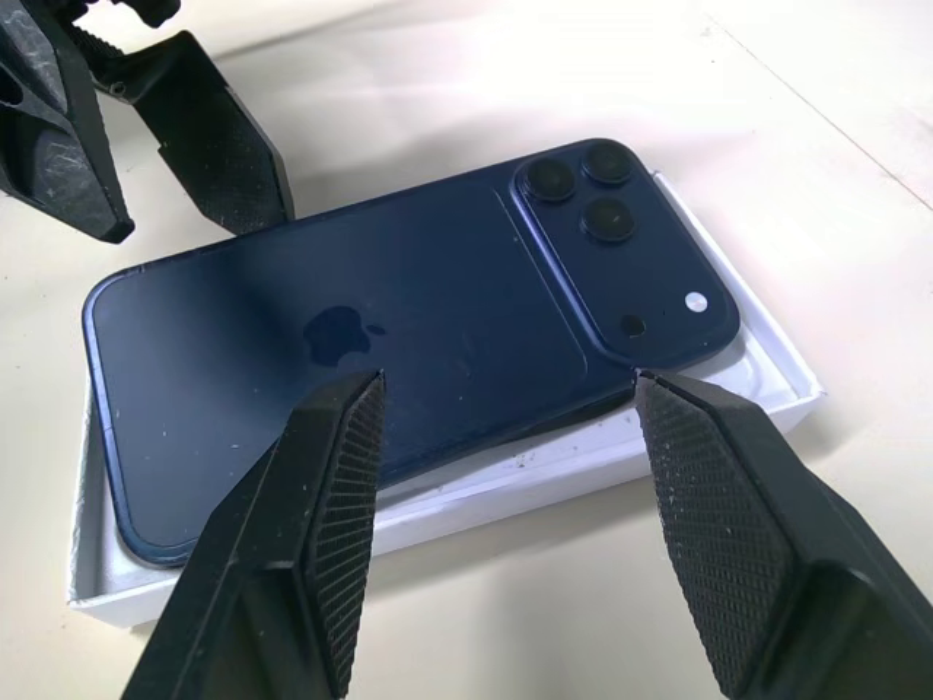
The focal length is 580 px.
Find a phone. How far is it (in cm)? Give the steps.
Location: (510, 290)
Endpoints: (105, 434), (684, 226)
Size in pixels = √((684 - 105)² + (434 - 226)²) = 615 px
Physical size ≈ 17.1 cm
Distance = focal length · physical size / size in pixels = 580 · 17.1 / 615 = 16.1 cm
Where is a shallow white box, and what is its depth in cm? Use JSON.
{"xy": [510, 480], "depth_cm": 14.0}
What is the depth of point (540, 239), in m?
0.176
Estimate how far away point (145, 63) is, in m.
0.155
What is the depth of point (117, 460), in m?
0.129
